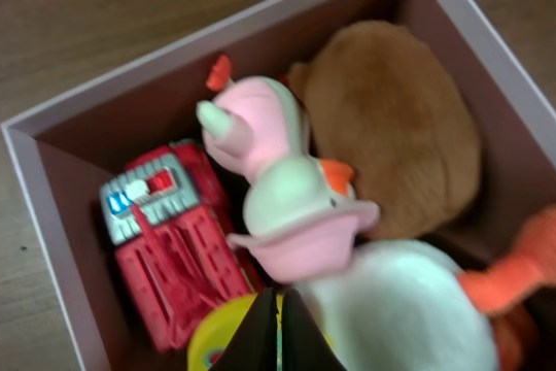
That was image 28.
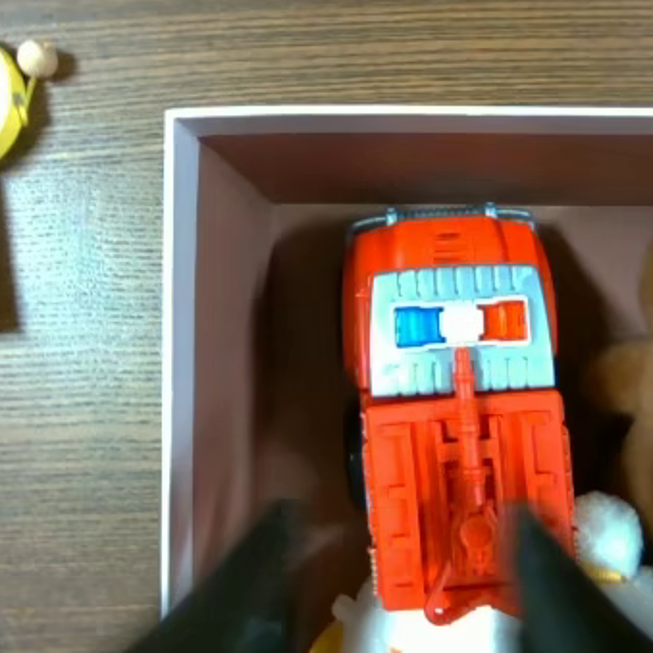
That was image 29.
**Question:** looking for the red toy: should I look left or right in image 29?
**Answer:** right

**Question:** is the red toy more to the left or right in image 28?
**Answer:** left

